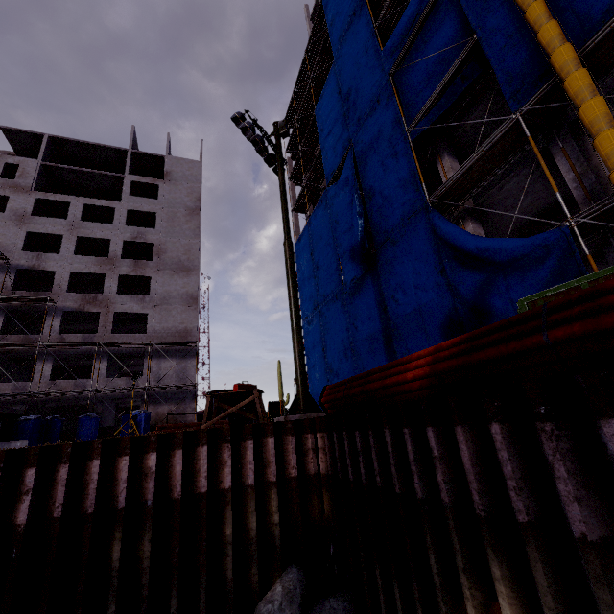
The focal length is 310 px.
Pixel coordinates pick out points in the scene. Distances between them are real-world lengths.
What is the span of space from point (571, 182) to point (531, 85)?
10.2ft

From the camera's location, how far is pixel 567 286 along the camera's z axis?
5.37 meters

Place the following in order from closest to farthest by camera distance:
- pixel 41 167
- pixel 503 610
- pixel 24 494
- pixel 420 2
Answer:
1. pixel 503 610
2. pixel 24 494
3. pixel 420 2
4. pixel 41 167

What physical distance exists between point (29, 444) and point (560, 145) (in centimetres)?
3122

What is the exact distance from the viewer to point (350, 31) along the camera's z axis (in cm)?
1977

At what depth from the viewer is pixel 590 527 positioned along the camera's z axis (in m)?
2.42

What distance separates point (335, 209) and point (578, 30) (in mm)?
13638

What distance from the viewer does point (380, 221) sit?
1597cm

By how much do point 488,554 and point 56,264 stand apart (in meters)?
36.9

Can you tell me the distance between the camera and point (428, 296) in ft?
41.3

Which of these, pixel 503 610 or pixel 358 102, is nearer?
pixel 503 610

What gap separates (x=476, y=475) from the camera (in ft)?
11.1

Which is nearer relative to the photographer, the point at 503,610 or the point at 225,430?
the point at 503,610

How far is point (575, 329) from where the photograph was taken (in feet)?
8.69

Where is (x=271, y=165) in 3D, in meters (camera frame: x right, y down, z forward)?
(-1.50, -6.05, 13.12)

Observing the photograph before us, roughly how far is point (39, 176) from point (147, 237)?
41.1 ft

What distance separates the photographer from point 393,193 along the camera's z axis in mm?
14961

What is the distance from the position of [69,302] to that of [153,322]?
724cm

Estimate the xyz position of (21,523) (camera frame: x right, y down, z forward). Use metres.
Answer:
(-4.95, 3.75, 5.33)

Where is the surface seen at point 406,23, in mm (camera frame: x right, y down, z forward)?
(4652, -13282, 14383)

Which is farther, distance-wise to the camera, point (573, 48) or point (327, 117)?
point (327, 117)

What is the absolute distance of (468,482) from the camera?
345 cm

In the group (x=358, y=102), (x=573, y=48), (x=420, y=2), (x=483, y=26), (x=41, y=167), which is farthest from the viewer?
(x=41, y=167)
